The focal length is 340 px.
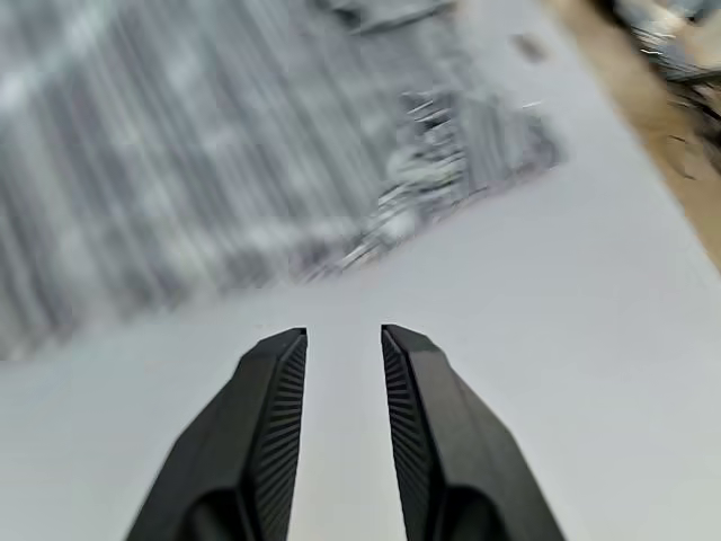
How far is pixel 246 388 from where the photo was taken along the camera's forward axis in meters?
0.069

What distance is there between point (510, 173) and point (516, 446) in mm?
297

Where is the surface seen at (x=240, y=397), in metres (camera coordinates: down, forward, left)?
(0.020, 0.067, 0.023)

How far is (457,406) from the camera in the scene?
65 millimetres

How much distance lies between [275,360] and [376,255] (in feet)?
0.536

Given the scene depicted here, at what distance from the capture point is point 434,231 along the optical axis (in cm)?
25.3

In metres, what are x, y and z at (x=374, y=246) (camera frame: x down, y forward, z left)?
(-0.032, 0.232, -0.011)

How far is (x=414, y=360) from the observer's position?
7.4 centimetres

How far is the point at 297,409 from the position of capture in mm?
84

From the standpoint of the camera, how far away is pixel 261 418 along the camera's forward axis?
6.4 centimetres

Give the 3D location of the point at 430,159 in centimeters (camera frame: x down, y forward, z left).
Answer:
(-10.8, 27.4, -5.8)

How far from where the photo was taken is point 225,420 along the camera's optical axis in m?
0.063

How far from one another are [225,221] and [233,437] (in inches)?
6.56

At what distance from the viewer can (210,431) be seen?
6.2cm

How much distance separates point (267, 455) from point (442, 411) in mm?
33

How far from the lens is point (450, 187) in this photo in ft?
0.892

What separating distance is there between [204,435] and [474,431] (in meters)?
0.048
